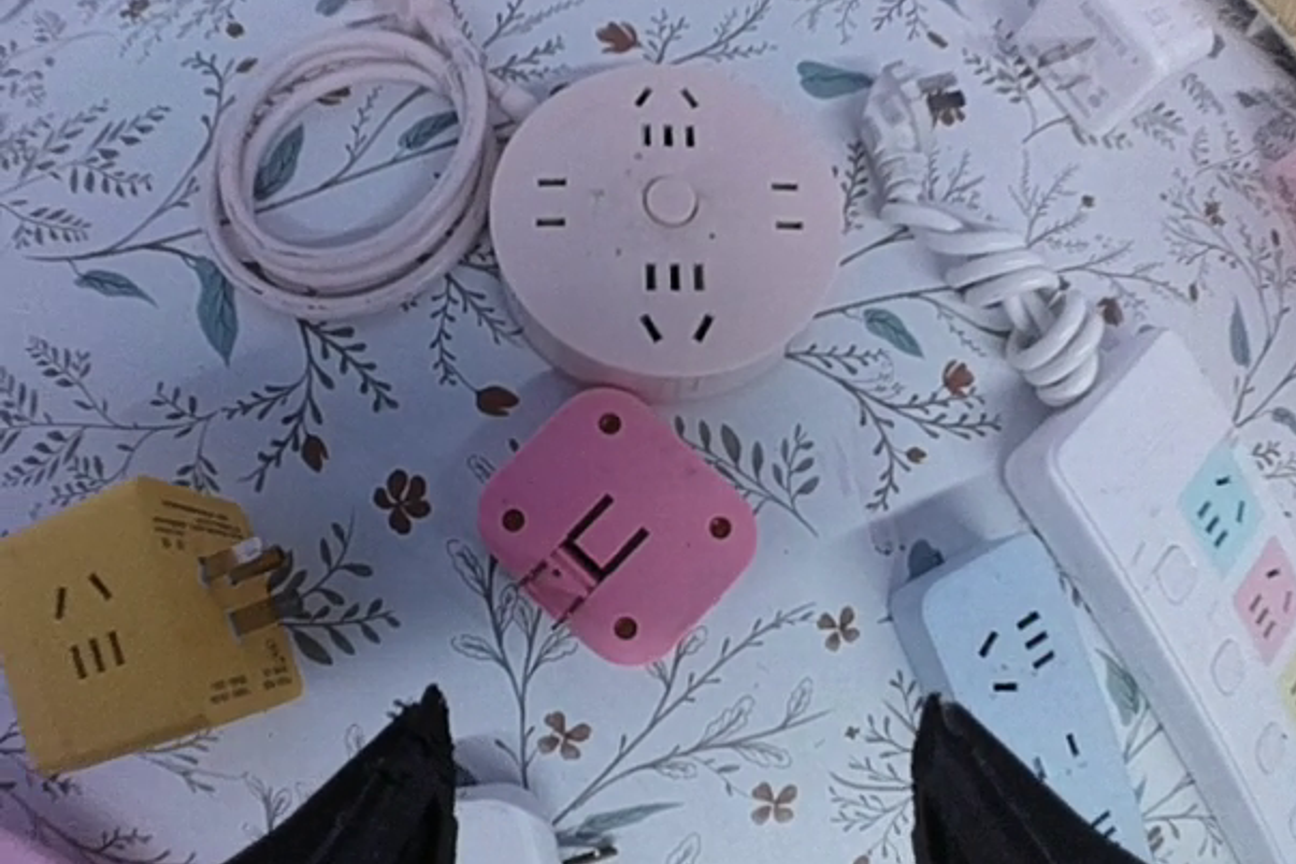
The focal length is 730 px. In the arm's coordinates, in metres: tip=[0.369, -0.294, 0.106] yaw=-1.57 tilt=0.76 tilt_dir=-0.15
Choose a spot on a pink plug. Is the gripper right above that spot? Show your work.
Pink plug: at (613, 523)
Going straight down, the gripper lands at: (632, 673)
Offset right in the image ≈ -0.006 m
Offset up in the image ≈ 0.041 m
Image right, in the arm's axes = (cos(yaw), sin(yaw)) = (cos(-1.57), sin(-1.57)) = (0.001, -1.000)
Image up, in the arm's axes = (-sin(yaw), cos(yaw)) = (1.000, 0.001)
Move = offset right × image right + offset up × image up = -0.006 × (0.001, -1.000) + 0.041 × (1.000, 0.001) = (0.041, 0.006) m
New position = tip + move = (0.369, -0.294) + (0.041, 0.006) = (0.410, -0.288) m
Length of the move = √(0.041² + 0.006²) = 0.041 m
Lined up (within 0.02 m)? 0.041 ≥ 0.02, so no
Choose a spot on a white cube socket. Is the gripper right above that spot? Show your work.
White cube socket: at (1114, 29)
Going straight down, the gripper lands at: (632, 673)
Offset right in the image ≈ 0.170 m
Offset up in the image ≈ 0.210 m
Image right, in the arm's axes = (cos(yaw), sin(yaw)) = (cos(-1.57), sin(-1.57)) = (0.001, -1.000)
Image up, in the arm's axes = (-sin(yaw), cos(yaw)) = (1.000, 0.001)
Move = offset right × image right + offset up × image up = 0.170 × (0.001, -1.000) + 0.210 × (1.000, 0.001) = (0.210, -0.170) m
New position = tip + move = (0.369, -0.294) + (0.210, -0.170) = (0.579, -0.464) m
Length of the move = √(0.210² + (-0.170)²) = 0.270 m
Lined up (within 0.02 m)? 0.270 ≥ 0.02, so no
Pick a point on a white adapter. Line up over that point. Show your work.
White adapter: at (667, 211)
Going straight down, the gripper lands at: (632, 673)
Offset right in the image ≈ 0.006 m
Offset up in the image ≈ 0.122 m
Image right, in the arm's axes = (cos(yaw), sin(yaw)) = (cos(-1.57), sin(-1.57)) = (0.001, -1.000)
Image up, in the arm's axes = (-sin(yaw), cos(yaw)) = (1.000, 0.001)
Move = offset right × image right + offset up × image up = 0.006 × (0.001, -1.000) + 0.122 × (1.000, 0.001) = (0.122, -0.006) m
New position = tip + move = (0.369, -0.294) + (0.122, -0.006) = (0.491, -0.300) m
Length of the move = √(0.122² + (-0.006)²) = 0.122 m
Already lined up (within 0.02 m)? 0.122 ≥ 0.02, so no
